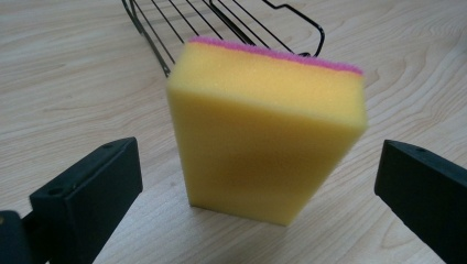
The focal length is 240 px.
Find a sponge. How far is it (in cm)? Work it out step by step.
Location: (264, 136)
Edge pixels: (172, 117), (347, 151)
Size in pixels = √((347 - 172)² + (151 - 117)²) = 178 px
Physical size ≈ 6.7 cm
Distance = focal length · physical size / size in pixels = 240 · 6.7 / 178 = 9.0 cm
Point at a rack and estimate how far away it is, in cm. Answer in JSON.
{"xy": [220, 17], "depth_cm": 31.2}
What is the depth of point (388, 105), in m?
0.240
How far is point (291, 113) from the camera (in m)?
0.080
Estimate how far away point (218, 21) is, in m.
0.310
